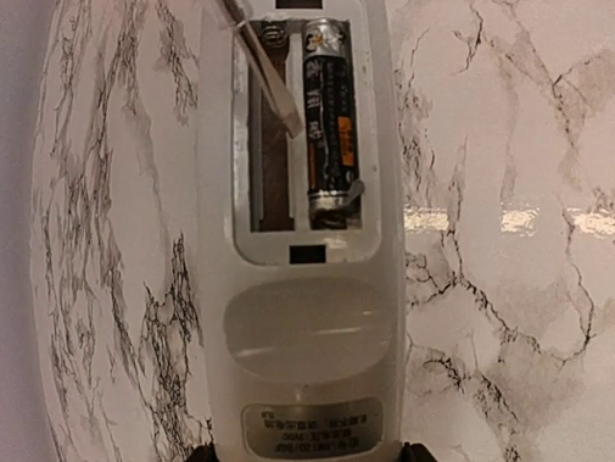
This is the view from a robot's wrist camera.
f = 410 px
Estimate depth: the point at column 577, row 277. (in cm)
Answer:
13.4
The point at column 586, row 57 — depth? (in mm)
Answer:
130
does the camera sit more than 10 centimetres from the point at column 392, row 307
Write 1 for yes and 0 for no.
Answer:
0
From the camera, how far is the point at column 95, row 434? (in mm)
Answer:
350
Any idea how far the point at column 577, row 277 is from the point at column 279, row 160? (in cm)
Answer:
12.6
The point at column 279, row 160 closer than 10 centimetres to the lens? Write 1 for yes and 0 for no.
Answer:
1
